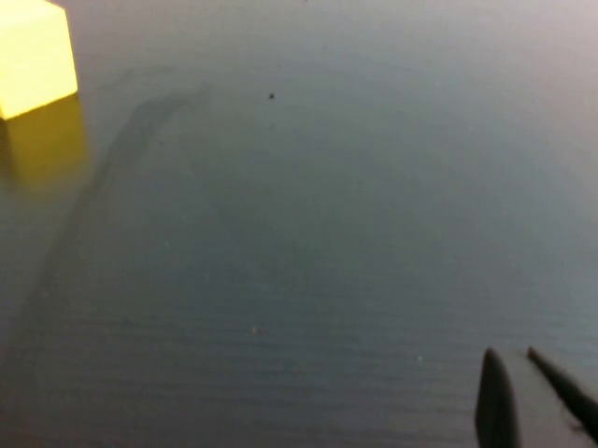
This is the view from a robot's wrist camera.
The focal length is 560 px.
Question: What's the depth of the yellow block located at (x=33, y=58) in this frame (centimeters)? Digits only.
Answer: 19.3

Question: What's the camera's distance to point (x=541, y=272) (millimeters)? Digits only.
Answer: 168

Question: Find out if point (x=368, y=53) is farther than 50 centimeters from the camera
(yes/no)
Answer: no

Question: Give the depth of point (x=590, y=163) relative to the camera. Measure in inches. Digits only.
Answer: 8.5

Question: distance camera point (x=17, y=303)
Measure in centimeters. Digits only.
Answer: 13.9

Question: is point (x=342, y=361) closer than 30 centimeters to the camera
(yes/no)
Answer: yes

